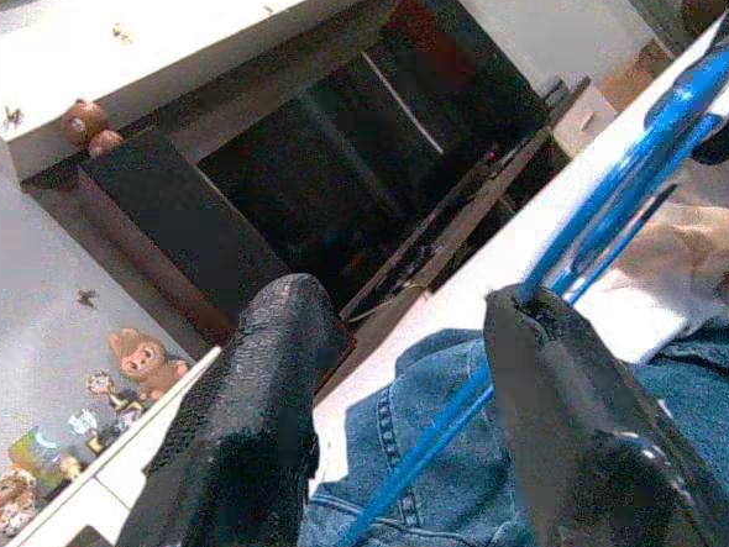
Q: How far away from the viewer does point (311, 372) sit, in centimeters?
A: 8.1 centimeters
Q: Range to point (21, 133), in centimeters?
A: 134.8 centimeters
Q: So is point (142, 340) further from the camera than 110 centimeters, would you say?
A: yes
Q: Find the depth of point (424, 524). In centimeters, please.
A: 24.5 centimeters
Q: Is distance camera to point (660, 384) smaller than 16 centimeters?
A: no
